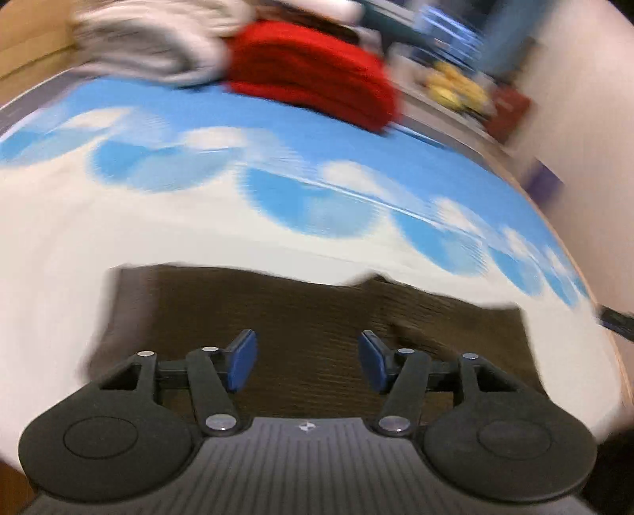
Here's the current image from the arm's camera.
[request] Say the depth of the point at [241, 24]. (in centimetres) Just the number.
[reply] 63.9
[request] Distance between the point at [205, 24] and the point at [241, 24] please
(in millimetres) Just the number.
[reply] 110
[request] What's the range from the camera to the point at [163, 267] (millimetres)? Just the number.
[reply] 244
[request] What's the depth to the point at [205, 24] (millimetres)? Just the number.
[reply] 603
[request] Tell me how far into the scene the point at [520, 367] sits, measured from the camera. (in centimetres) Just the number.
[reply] 34.3
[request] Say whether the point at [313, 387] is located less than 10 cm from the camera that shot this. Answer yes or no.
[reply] no
